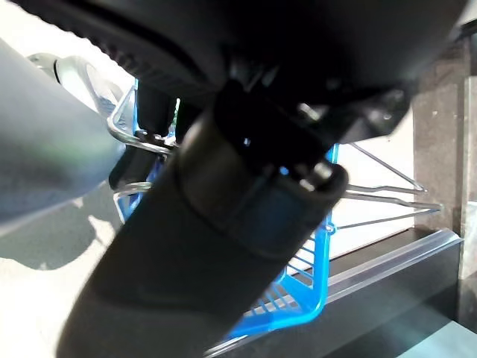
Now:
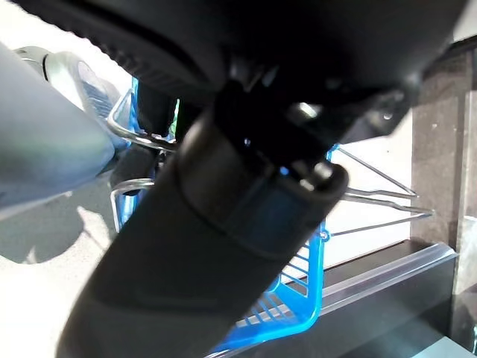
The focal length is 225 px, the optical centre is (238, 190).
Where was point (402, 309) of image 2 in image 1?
[408, 296]
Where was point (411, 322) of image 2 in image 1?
[416, 308]
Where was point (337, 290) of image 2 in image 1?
[342, 279]
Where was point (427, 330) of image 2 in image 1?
[433, 316]
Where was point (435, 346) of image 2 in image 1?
[442, 331]
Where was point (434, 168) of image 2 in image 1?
[436, 155]
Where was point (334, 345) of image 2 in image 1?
[341, 333]
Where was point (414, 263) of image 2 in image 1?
[419, 250]
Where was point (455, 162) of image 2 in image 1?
[456, 148]
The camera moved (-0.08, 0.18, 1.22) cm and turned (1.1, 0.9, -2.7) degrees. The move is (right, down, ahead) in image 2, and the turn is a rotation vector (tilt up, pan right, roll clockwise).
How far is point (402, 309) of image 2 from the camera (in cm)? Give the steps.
In image 1: (408, 296)
Lens distortion: small
With the camera's turn undone = (408, 296) rotated by (-1.1, -0.9, 2.7) degrees = (399, 308)
Disparity in x = 399 − 402 = -3 px, too small to triangulate
Depth ≈ 61.7 cm
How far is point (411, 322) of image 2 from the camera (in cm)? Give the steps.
In image 1: (416, 308)
Lens distortion: small
With the camera's turn undone = (416, 308) rotated by (-1.1, -0.9, 2.7) degrees = (406, 320)
Disparity in x = 406 − 411 = -5 px, too small to triangulate
Depth ≈ 63.7 cm
